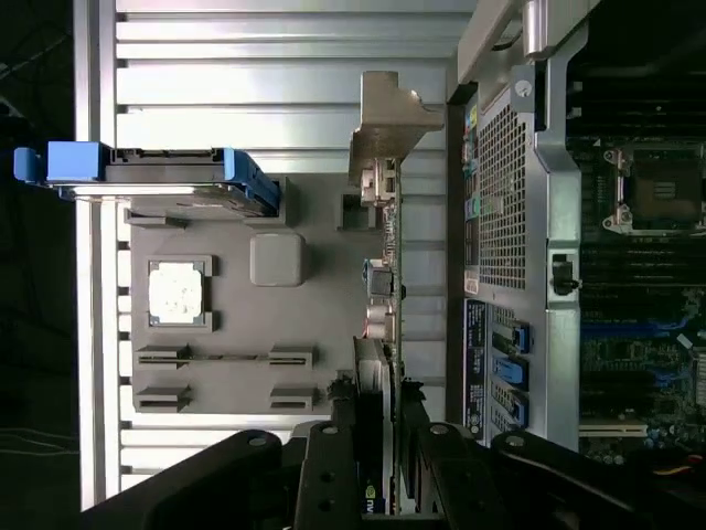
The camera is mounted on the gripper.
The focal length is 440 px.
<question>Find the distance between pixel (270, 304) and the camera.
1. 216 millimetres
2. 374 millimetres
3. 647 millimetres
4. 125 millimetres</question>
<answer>2</answer>
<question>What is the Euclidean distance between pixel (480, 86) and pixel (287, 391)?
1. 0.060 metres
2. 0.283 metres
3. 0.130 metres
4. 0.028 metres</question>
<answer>2</answer>
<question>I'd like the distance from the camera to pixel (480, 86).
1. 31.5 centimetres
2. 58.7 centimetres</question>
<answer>1</answer>
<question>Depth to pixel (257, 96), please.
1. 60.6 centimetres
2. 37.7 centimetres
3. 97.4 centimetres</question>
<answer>2</answer>
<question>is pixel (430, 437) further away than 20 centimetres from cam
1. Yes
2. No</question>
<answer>2</answer>
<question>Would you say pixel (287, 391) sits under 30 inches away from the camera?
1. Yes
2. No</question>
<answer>1</answer>
